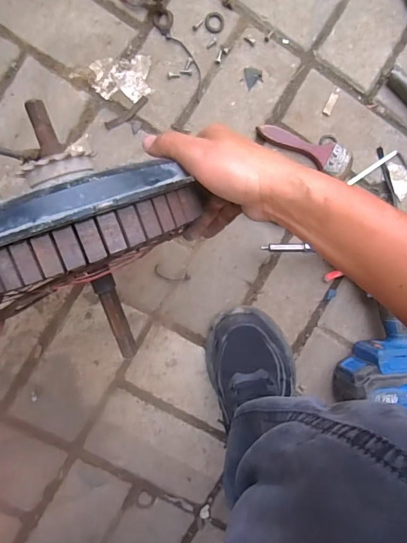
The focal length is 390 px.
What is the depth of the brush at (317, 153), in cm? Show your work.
Edge pixels: (258, 126), (348, 172)
True span across the view: about 13.5 cm
Span in pixels = sqrt((348 - 258)^2 + (172 - 126)^2) = 101 px
Distance from the camera = focal length * true span / span in pixels = 390 * 13.5 / 101 = 52.1 cm
